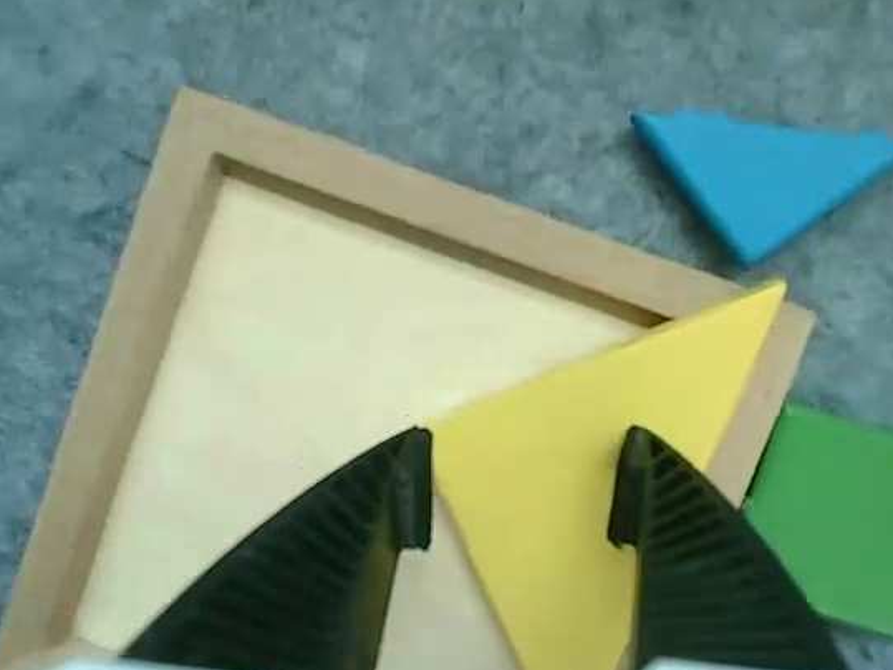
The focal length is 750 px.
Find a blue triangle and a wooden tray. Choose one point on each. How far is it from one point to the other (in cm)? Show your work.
Blue triangle: at (762, 181), depth ≈ 12.5 cm
Wooden tray: at (317, 294), depth ≈ 13.9 cm
Offset in the image plane ≈ 8.0 cm
Depth offset = 13.9 - 12.5 = 1.4 cm
Straight-line distance = √(offset in the image plane² + depth offset²) = √(8.0² + 1.4²) = 8.1 cm
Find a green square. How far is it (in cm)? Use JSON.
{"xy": [862, 508], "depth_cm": 12.7}
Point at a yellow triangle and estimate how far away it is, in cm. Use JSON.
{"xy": [526, 455], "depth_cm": 13.0}
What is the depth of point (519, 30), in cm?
13.8
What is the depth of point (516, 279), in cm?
13.5
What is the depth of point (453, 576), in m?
0.14
